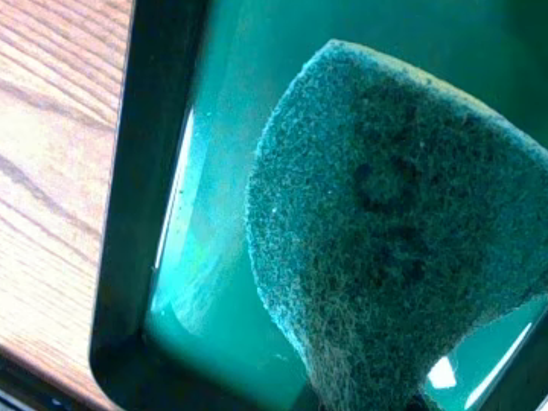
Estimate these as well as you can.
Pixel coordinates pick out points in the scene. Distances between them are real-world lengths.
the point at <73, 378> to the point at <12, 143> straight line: 0.158 m
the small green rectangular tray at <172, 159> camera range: 0.236 m
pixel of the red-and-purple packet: No red-and-purple packet in this image
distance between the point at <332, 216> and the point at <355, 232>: 0.005 m
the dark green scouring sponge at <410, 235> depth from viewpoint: 0.071 m
